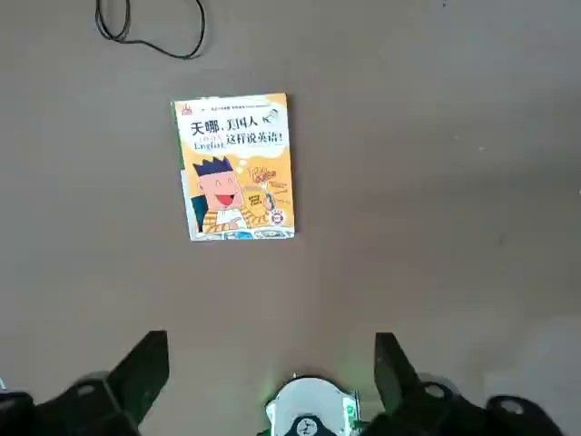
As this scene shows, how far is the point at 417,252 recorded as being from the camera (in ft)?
2.10

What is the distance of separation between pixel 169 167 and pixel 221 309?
28.9 centimetres

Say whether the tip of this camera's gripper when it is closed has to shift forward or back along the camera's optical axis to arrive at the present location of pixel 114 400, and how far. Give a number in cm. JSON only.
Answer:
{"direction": "back", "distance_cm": 6.0}

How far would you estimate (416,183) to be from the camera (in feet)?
1.97

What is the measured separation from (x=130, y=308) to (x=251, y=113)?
0.46 metres

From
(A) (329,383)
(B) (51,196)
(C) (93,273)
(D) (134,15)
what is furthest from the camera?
(A) (329,383)

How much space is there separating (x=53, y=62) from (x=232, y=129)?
0.31 meters

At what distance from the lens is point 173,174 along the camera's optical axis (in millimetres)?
611

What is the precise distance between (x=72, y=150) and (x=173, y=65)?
0.768 feet

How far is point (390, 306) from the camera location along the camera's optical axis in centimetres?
67.8

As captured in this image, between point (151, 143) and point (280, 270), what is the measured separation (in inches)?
12.54

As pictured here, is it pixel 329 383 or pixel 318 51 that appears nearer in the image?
pixel 318 51

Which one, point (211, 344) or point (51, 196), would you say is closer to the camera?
point (51, 196)

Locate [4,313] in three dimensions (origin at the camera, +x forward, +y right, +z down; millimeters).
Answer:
(717, -591, 186)

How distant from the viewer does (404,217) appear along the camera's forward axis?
620 mm

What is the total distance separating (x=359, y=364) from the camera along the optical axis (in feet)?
2.38

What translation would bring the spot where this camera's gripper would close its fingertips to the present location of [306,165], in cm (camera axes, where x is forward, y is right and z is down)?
(44.0, 3.2, -14.7)

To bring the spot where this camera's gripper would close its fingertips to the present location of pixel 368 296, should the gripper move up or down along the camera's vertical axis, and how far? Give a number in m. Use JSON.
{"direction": "down", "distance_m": 0.090}

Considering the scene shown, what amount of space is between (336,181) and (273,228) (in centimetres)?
13.4

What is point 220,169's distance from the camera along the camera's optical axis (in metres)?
0.58

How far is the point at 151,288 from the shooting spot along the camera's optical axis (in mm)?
685

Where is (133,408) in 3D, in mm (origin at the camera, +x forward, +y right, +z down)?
(114, -51, 60)

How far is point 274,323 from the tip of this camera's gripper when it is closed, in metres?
0.56

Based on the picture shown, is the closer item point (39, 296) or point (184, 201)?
point (184, 201)

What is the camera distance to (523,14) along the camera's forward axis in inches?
20.24

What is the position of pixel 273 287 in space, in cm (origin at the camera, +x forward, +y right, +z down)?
(67.4, -3.5, 12.3)

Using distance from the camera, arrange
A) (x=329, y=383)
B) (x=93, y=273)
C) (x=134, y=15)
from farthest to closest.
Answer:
(x=329, y=383) > (x=93, y=273) > (x=134, y=15)
